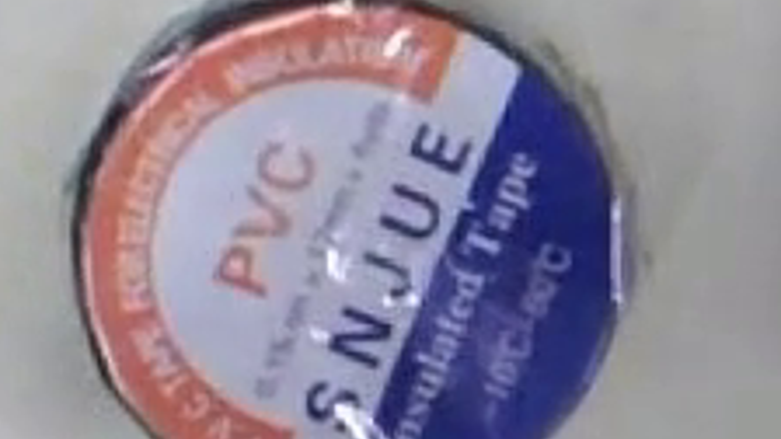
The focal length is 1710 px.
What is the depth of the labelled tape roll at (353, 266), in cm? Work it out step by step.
Actual span ≈ 5.2 cm
Opposite edges: (102, 132), (595, 378)
Span in the image = √((595 - 102)² + (378 - 132)²) = 551 px
Distance from the camera = focal length × actual span / span in the image = 1710 × 5.2 / 551 = 16.1 cm
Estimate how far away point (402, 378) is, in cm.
16.4
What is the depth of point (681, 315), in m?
0.177
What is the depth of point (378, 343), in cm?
16.4
